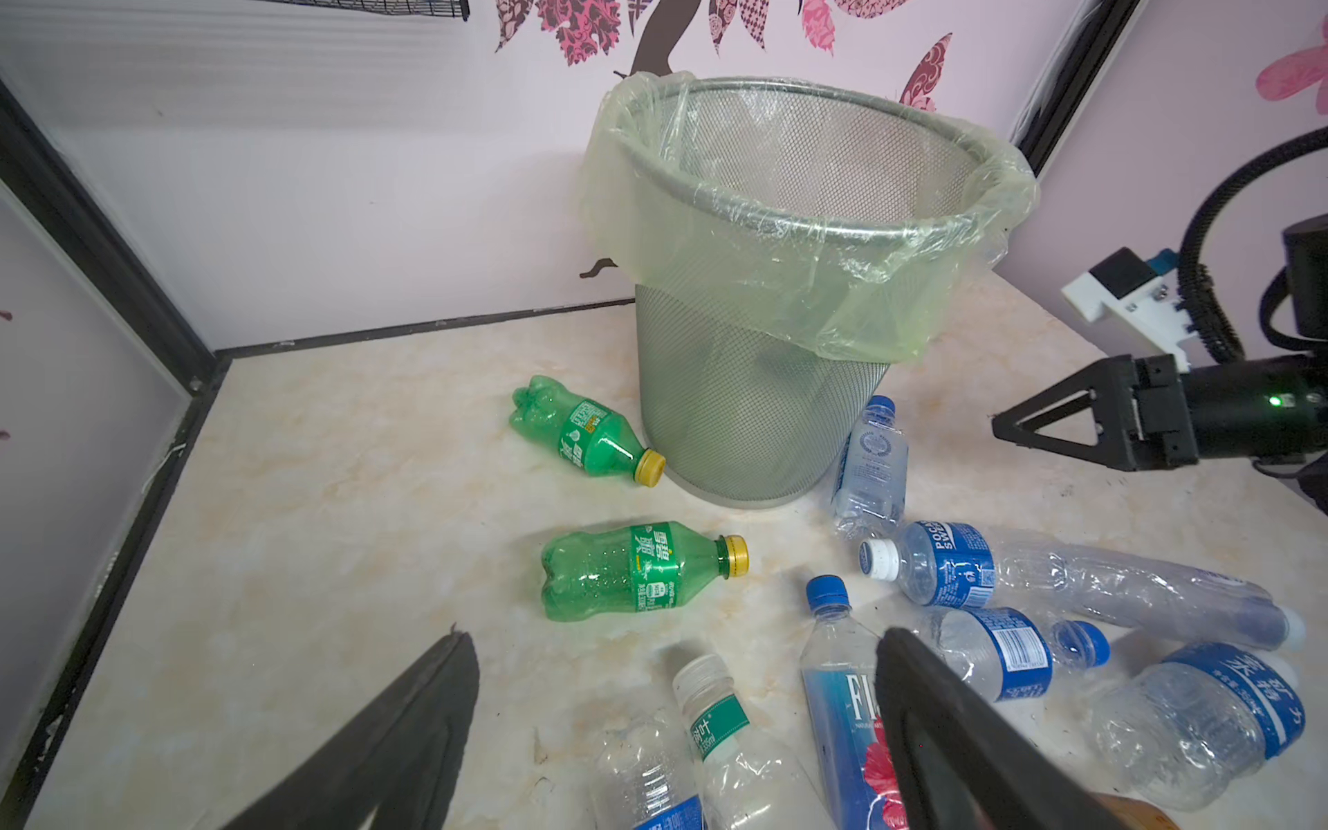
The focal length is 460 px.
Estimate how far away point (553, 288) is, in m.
0.65
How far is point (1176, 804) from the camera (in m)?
0.29
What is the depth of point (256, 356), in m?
0.53
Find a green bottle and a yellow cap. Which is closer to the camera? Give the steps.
Green bottle: pixel (643, 566), depth ≈ 34.1 cm
Yellow cap: pixel (652, 462), depth ≈ 42.2 cm
Compare the depths: 34.1 < 42.2
Closer: green bottle
